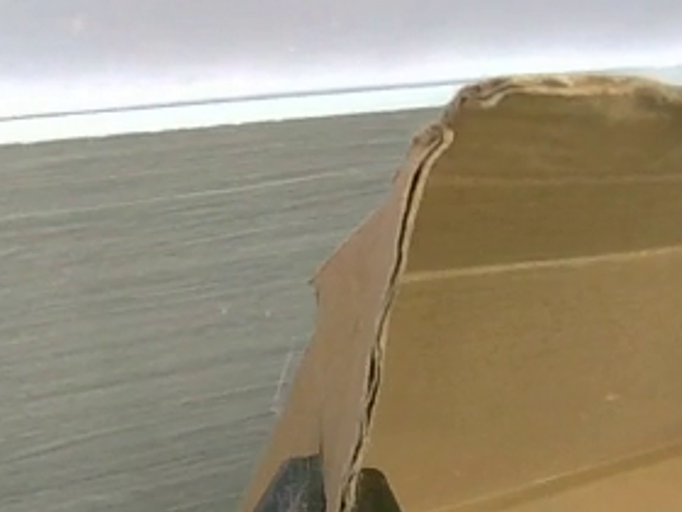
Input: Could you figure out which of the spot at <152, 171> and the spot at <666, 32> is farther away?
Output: the spot at <666, 32>
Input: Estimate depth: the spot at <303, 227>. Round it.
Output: 48cm
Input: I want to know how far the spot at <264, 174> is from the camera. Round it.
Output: 50cm
